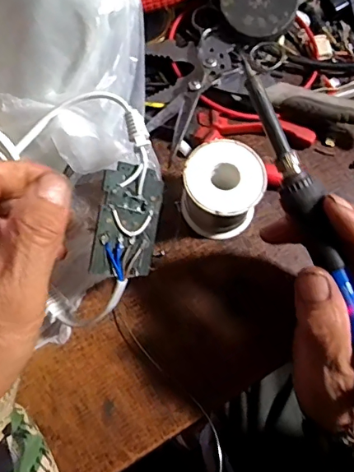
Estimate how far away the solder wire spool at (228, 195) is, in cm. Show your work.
Endpoints: (223, 139), (223, 239)
Actual size ≈ 6.8 cm
Size in the image = 239 − 139 = 100 px
Focal length ≈ 470 px
Distance = focal length × actual size / size in the image = 470 × 6.8 / 100 = 32.0 cm
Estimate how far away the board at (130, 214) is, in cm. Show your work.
Endpoints: (136, 164), (117, 279)
Actual size ≈ 6.6 cm
Size in the image = √((136 − 117)² + (279 − 164)²) = 117 px
Distance = focal length × actual size / size in the image = 470 × 6.6 / 117 = 26.5 cm
